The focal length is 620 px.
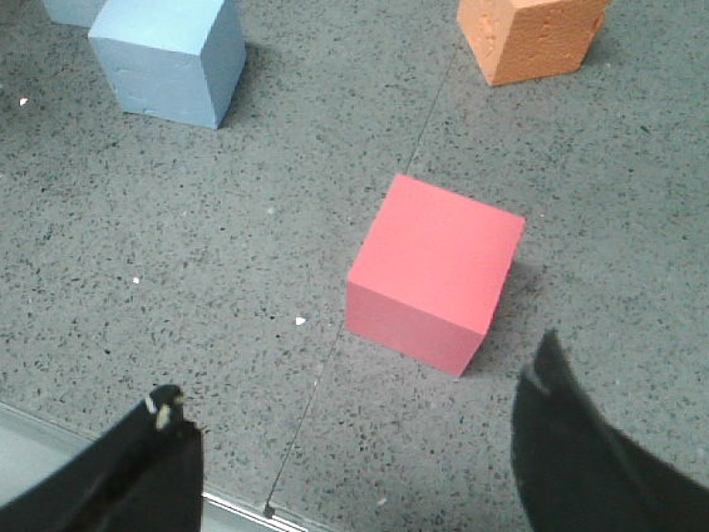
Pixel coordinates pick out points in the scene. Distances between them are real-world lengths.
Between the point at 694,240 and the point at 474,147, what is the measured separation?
0.128 meters

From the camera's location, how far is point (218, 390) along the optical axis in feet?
0.970

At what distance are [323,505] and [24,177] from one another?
24.4 cm

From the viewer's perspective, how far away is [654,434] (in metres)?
0.293

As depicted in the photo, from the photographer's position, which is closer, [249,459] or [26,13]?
[249,459]

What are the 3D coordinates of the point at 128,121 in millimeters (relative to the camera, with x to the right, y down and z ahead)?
(-135, -87, 368)

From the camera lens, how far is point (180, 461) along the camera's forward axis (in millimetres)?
104

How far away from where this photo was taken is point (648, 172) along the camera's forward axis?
1.187ft

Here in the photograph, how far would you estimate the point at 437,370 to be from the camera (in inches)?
11.94

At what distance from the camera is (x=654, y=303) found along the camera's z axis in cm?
32.4

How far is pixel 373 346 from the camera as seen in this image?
0.307m

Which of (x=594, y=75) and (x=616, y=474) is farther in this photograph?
(x=594, y=75)

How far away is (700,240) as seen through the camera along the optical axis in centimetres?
34.2

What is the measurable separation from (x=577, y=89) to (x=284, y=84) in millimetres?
183

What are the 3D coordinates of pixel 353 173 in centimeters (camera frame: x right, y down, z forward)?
(-0.1, -5.3, 35.5)

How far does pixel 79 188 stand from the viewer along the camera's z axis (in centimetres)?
34.5

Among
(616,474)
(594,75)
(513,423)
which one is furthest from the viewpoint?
(594,75)

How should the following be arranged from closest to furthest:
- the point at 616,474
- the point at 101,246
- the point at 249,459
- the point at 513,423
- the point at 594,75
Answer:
the point at 616,474
the point at 513,423
the point at 249,459
the point at 101,246
the point at 594,75

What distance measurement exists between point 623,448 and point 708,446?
0.246 metres

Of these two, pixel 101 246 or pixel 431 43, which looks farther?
pixel 431 43

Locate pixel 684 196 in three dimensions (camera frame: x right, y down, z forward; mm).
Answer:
(185, -39, 355)

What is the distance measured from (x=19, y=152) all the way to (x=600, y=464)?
0.366m

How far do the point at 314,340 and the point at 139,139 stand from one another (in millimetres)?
163
